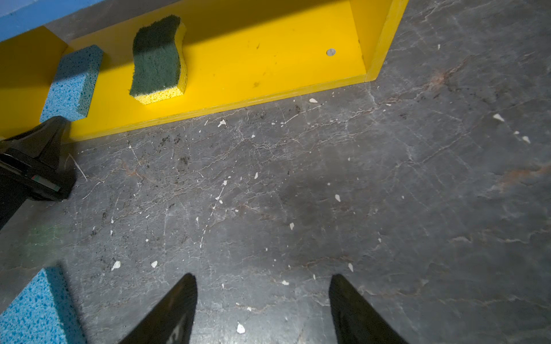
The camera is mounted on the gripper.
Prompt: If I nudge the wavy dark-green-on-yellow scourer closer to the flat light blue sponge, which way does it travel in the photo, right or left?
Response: left

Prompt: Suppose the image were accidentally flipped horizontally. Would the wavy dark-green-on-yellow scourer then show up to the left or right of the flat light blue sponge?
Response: left

